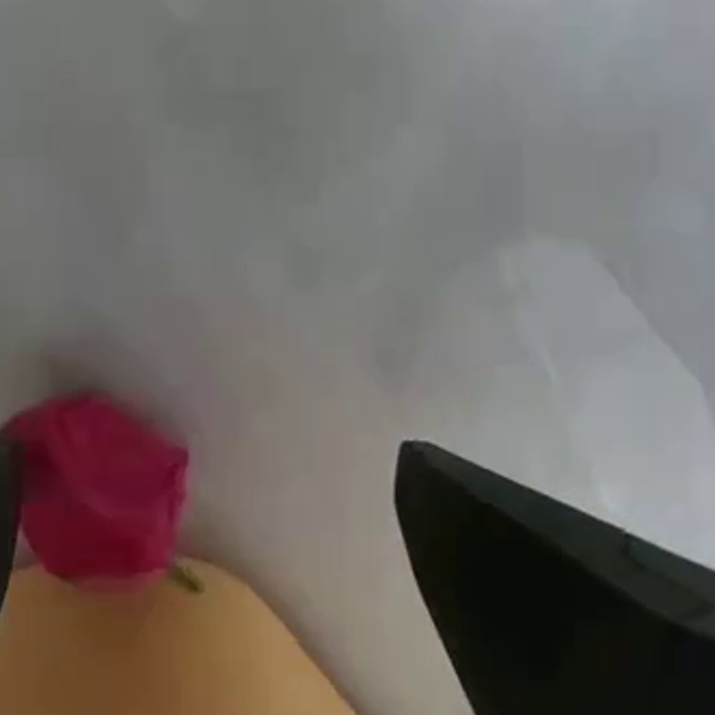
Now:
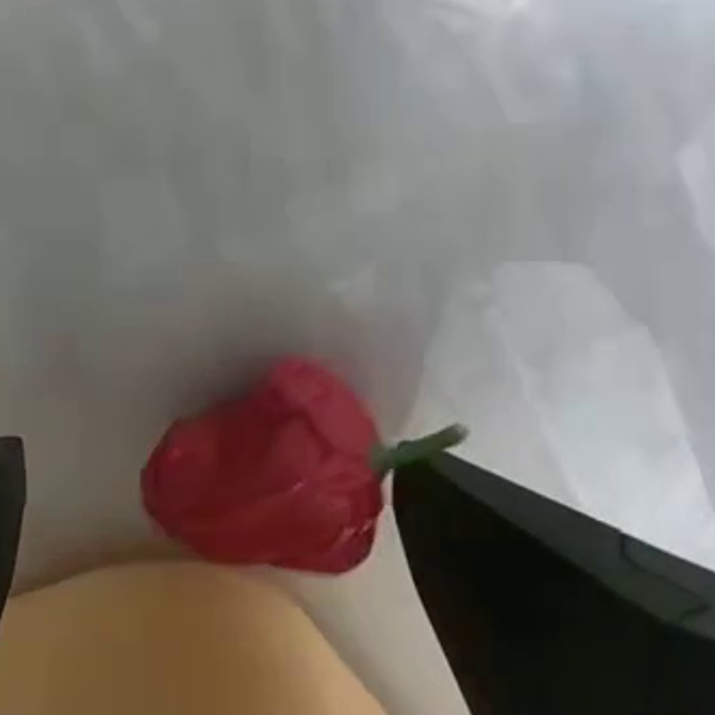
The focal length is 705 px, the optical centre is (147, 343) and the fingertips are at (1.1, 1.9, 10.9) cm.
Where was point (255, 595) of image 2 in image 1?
[230, 592]
